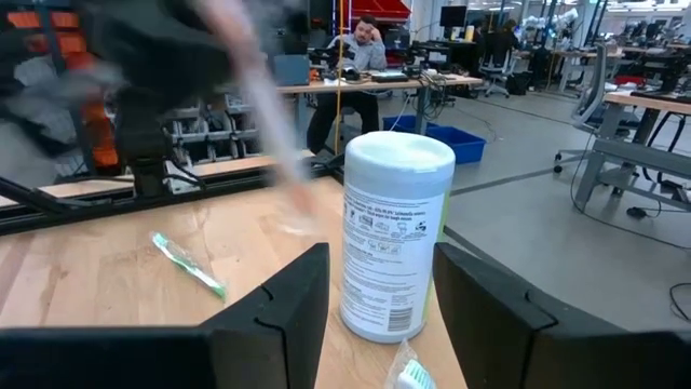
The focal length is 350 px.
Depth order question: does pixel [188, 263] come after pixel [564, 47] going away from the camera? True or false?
false

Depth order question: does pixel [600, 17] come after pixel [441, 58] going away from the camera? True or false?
true

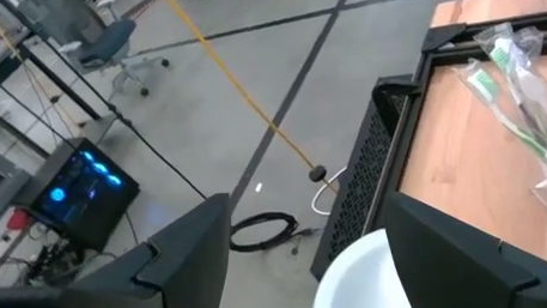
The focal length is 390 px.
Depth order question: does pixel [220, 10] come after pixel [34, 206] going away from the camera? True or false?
true

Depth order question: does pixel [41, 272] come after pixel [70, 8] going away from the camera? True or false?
false

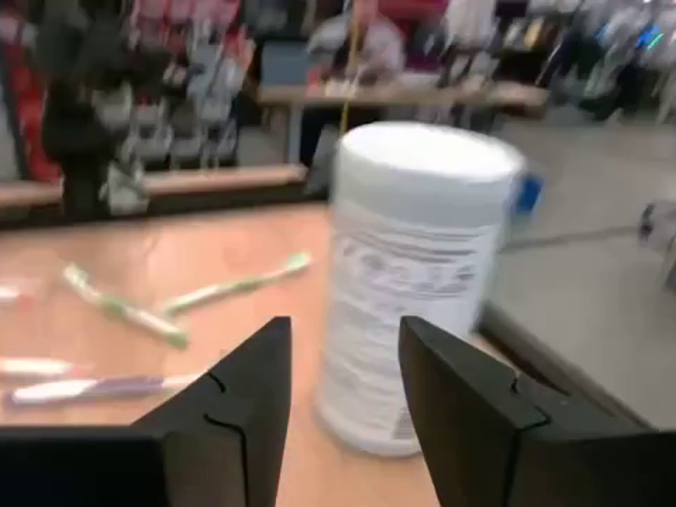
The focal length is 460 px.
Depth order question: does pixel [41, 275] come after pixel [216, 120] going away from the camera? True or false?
false

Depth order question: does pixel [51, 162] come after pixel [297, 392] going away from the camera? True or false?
true

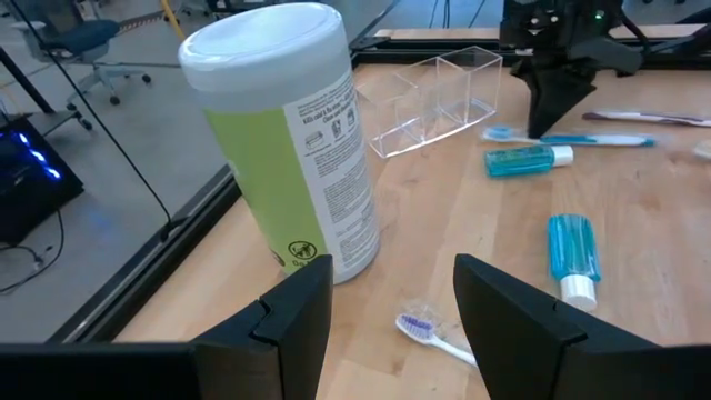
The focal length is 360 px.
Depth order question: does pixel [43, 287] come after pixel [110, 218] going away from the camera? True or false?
false

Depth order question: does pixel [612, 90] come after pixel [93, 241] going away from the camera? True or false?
false

